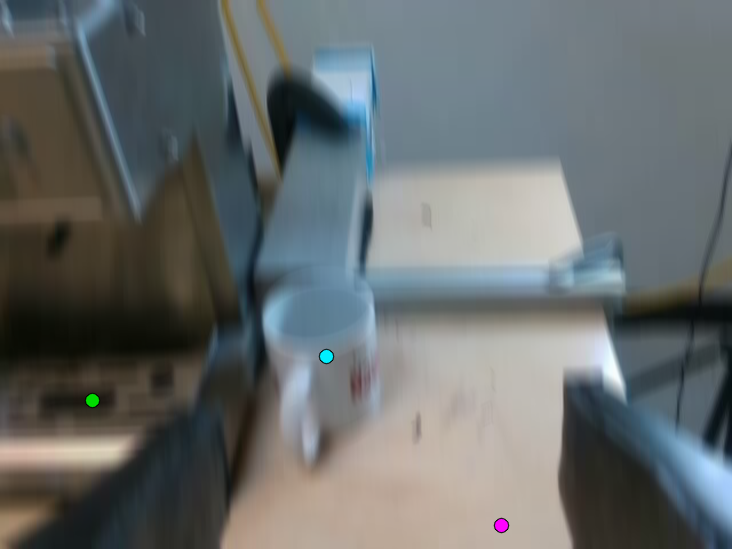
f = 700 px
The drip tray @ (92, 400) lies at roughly 510 mm from the camera.
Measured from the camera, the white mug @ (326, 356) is 480 mm away.
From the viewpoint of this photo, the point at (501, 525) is 468 mm away.
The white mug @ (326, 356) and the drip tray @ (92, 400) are 178 mm apart.
